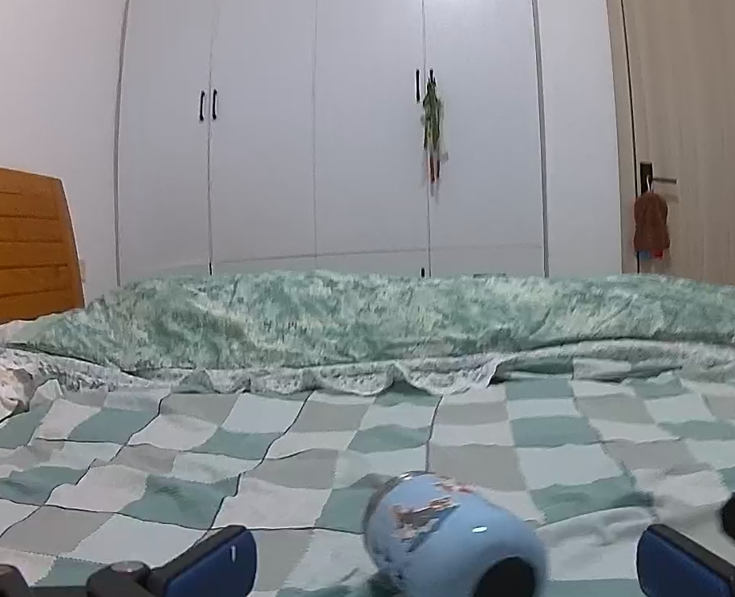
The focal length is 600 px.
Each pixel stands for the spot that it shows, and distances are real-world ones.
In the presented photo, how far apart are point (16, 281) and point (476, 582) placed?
5.650ft

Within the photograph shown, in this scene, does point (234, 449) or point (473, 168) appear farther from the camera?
point (473, 168)

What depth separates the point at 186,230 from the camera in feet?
7.753

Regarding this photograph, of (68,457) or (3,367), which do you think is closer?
(68,457)

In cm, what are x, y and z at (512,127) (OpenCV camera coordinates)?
(53.4, -66.7, 219.3)

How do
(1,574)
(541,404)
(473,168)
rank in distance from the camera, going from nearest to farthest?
1. (1,574)
2. (541,404)
3. (473,168)

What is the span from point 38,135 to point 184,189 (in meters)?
0.678

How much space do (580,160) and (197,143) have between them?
151.1 centimetres

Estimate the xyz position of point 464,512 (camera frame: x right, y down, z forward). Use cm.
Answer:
(5.4, 12.1, 32.2)

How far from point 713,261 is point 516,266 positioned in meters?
0.824

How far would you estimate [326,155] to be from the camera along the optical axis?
2279mm

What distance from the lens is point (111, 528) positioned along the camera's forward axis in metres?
0.480

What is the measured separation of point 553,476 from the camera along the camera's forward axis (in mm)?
556

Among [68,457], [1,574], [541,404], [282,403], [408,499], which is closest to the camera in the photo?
[1,574]

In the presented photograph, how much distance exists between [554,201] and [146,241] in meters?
1.641

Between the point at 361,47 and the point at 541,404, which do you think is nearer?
the point at 541,404

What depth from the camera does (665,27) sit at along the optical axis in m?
2.099

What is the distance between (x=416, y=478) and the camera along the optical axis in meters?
0.378

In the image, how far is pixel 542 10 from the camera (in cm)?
215.4

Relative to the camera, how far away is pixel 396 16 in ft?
7.282

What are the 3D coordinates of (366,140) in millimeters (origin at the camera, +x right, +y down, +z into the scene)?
(-15, -609, 2256)

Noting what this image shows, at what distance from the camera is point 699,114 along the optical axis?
2.104 m

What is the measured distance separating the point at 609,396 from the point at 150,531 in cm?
66.2
